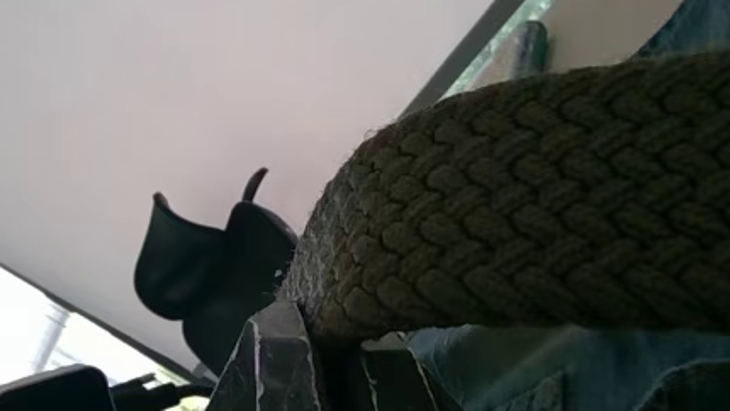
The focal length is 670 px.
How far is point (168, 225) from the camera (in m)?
1.100
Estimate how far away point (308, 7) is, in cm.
94.0
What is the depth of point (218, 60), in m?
1.063
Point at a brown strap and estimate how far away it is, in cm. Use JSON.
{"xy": [632, 194], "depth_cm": 6.3}
